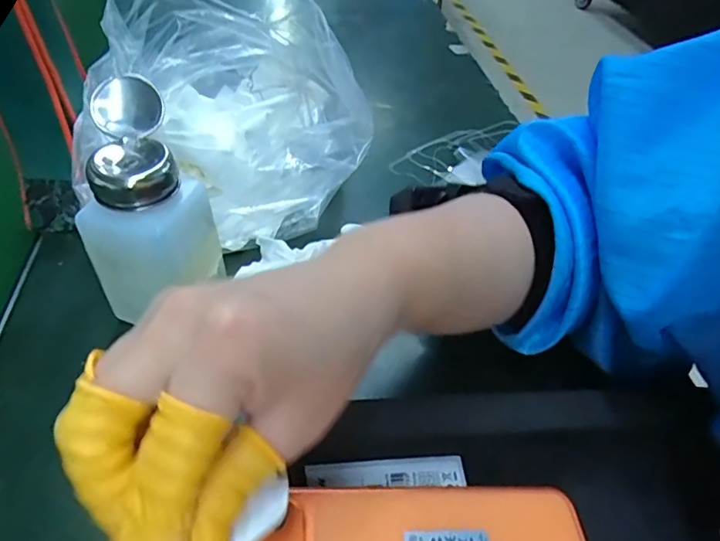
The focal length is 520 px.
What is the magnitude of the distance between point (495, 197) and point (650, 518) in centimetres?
15.8

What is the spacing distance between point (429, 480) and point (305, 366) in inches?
4.61

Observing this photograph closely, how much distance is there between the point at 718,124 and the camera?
20.5cm

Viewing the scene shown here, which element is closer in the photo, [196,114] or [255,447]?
[255,447]

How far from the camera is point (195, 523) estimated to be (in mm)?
142

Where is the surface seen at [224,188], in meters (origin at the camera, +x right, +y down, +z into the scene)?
(-0.091, -0.055, 0.349)

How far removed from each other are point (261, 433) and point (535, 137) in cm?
19.4

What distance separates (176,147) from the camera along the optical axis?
12.71 inches

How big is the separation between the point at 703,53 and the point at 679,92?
1.6 centimetres

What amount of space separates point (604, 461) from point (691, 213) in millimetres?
117

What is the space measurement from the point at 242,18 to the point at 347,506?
283 millimetres

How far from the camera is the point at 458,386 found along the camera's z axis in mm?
277

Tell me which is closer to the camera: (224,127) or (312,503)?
(312,503)

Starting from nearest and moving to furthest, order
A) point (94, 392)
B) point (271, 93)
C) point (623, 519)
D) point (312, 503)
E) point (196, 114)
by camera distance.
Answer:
1. point (94, 392)
2. point (312, 503)
3. point (623, 519)
4. point (196, 114)
5. point (271, 93)

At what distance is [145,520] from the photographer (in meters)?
0.137

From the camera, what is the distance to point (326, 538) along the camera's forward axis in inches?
7.58

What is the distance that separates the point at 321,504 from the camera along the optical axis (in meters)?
0.199

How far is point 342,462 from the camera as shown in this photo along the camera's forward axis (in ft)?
0.790

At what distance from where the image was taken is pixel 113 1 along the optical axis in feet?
0.989

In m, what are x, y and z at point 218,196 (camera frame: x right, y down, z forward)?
(-0.096, -0.050, 0.351)

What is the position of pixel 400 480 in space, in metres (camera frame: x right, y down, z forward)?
(0.018, 0.096, 0.237)

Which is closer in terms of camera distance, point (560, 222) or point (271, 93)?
point (560, 222)

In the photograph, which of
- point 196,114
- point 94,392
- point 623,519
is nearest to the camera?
point 94,392
